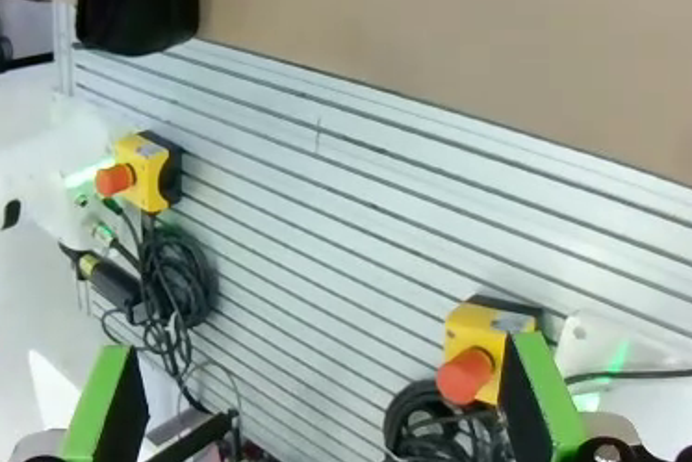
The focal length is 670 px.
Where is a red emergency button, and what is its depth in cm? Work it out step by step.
Position in the image: (462, 375)
Edges: (444, 396), (486, 354)
Span in pixels = sqrt((486 - 444)**2 + (396 - 354)**2) = 59 px
True span ~ 4.9 cm
Distance = focal length * true span / span in pixels = 670 * 4.9 / 59 = 55.6 cm
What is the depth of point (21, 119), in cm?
116.1
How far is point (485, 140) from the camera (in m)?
0.562
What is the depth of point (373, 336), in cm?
71.3
